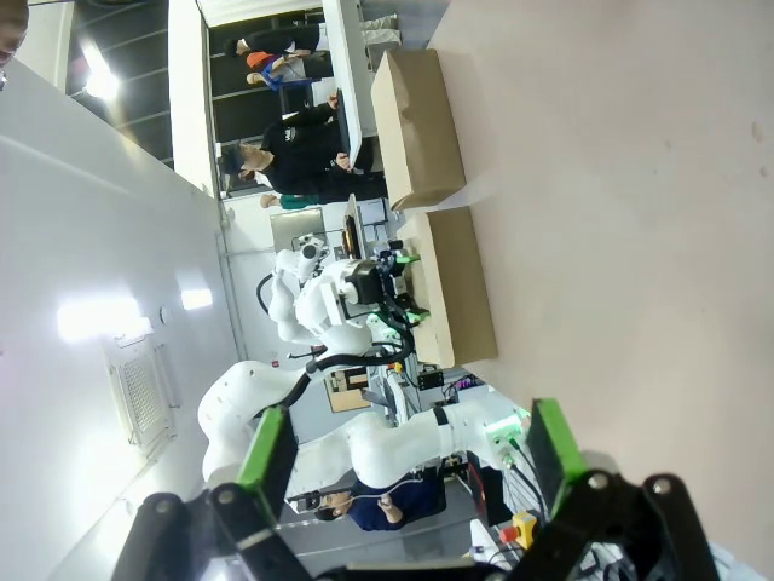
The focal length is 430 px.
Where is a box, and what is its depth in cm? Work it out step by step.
Location: (448, 285)
Edges: (435, 212), (459, 364)
Span in the image = sqrt((459 - 435)^2 + (364 - 212)^2) = 154 px
Real span: about 23.3 cm
Distance = focal length * real span / span in the image = 430 * 23.3 / 154 = 65.1 cm
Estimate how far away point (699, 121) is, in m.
0.208
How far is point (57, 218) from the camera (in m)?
2.078
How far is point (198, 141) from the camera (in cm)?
530.8
